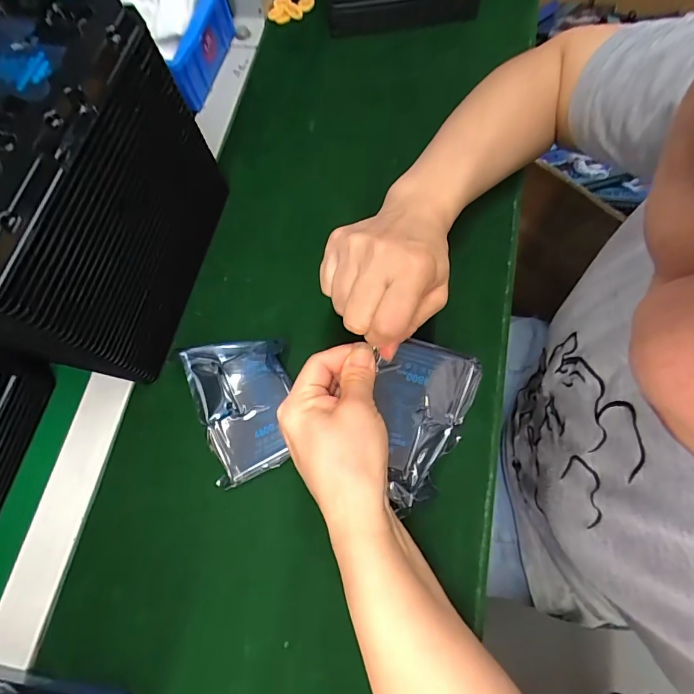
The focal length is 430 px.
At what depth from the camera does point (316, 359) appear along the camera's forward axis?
281 mm

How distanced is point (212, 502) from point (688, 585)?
0.291m

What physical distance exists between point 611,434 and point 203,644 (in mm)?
308

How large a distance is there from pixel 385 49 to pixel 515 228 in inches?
10.67

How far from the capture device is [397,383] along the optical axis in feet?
0.963

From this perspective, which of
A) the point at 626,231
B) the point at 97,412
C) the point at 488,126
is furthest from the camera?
the point at 97,412

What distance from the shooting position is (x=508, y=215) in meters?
0.382

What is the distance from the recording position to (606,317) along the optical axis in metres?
0.284

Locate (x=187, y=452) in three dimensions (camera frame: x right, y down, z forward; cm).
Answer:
(-13.0, 8.6, 34.5)

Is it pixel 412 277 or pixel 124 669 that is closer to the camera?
pixel 412 277

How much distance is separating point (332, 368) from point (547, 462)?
182mm

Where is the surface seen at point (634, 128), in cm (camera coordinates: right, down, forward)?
(18.8, -14.4, 28.0)

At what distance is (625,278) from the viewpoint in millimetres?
279

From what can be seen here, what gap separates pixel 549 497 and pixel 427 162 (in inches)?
10.37

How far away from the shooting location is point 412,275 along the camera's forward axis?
24.7cm

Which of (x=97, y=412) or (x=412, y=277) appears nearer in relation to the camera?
(x=412, y=277)

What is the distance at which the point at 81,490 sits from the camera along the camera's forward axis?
0.339 metres

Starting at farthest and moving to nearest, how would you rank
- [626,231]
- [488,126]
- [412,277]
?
[488,126] > [626,231] > [412,277]

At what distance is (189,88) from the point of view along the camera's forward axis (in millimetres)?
442

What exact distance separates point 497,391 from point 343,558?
0.586 ft

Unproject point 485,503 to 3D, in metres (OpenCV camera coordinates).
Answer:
(0.101, 0.114, 0.314)

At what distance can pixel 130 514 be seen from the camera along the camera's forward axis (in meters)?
0.329

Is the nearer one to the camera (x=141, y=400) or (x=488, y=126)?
(x=488, y=126)
